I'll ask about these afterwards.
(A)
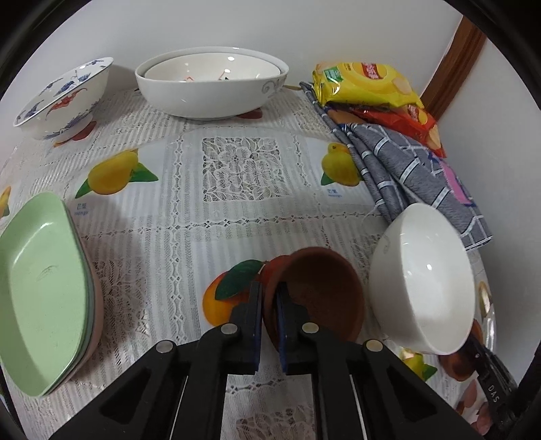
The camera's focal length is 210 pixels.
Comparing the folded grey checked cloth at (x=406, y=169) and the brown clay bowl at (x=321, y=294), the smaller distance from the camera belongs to the brown clay bowl.
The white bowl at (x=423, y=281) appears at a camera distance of 15.8 cm.
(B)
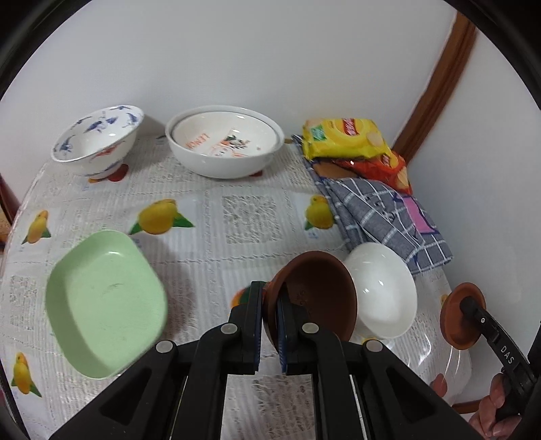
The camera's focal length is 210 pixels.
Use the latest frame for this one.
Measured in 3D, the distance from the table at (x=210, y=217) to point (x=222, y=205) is 2.6 cm.
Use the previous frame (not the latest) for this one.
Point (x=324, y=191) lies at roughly 20.0 cm from the camera.
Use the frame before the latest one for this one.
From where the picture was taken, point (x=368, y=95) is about 24.0 cm away.
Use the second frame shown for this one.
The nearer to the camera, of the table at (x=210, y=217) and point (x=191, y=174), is the table at (x=210, y=217).
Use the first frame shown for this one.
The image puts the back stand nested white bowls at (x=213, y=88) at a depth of 15.3 cm.
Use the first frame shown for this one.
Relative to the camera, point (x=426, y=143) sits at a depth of 26.6 cm.
